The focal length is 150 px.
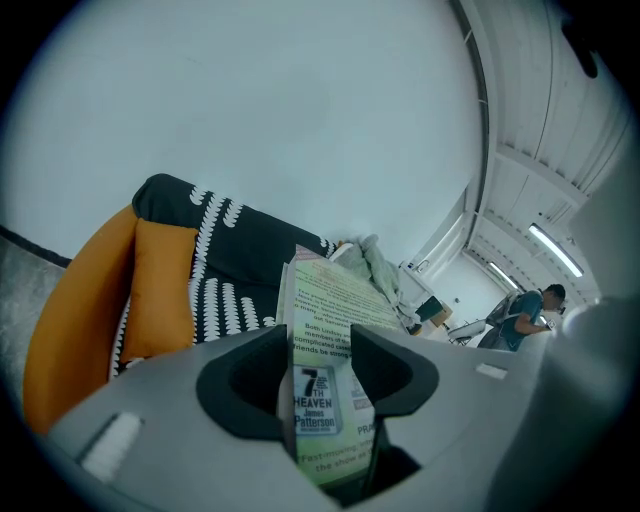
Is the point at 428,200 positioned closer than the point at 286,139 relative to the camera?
No

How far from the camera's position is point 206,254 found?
45.8 cm

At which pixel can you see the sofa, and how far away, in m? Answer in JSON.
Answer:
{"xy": [231, 261], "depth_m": 0.527}

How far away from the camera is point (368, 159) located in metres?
0.66

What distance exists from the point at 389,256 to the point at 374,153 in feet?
3.29

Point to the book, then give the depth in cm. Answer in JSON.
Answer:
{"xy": [323, 391], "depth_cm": 7.3}

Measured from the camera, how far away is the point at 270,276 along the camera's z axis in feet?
2.19

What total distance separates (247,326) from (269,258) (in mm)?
288

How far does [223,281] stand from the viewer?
532 millimetres

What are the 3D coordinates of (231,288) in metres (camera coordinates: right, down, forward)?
(-0.338, 0.147, 0.529)

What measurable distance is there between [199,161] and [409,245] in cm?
177.3

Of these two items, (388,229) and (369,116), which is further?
(388,229)

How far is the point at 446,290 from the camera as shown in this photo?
4.12m

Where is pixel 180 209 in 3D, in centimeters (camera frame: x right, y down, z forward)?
(-42.8, -12.7, 36.2)

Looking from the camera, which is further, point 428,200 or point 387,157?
point 428,200

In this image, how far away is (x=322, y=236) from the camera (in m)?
0.82

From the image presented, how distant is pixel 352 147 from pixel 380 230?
2.091 feet

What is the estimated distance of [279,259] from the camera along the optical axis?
65.6 centimetres

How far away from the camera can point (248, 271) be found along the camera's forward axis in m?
0.59
